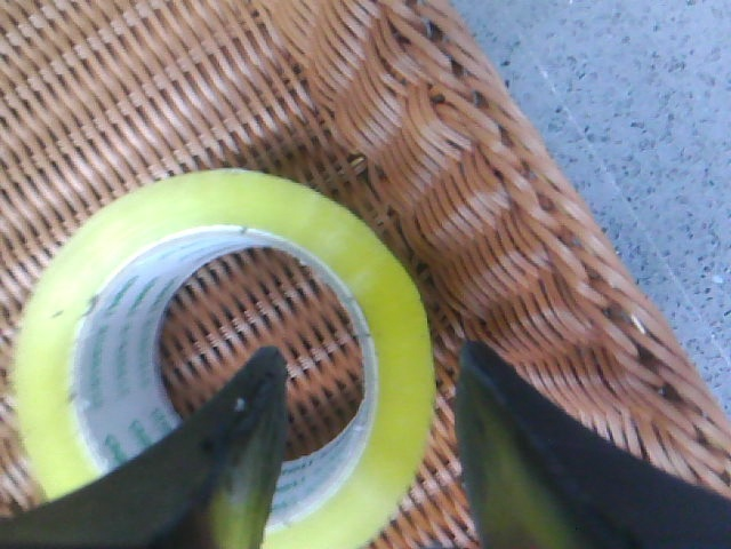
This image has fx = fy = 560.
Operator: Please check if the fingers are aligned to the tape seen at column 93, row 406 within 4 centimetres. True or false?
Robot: false
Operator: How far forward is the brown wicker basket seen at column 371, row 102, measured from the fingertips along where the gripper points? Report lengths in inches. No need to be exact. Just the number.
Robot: 3
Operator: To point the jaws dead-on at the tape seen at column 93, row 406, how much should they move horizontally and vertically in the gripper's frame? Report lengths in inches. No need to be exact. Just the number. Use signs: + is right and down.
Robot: -3, 1
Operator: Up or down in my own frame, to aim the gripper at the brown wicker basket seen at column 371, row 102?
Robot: up
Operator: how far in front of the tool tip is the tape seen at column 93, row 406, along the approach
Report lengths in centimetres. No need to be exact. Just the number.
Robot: 3
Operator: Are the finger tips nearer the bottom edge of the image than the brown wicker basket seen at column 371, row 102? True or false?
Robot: true
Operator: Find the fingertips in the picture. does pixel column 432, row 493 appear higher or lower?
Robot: lower
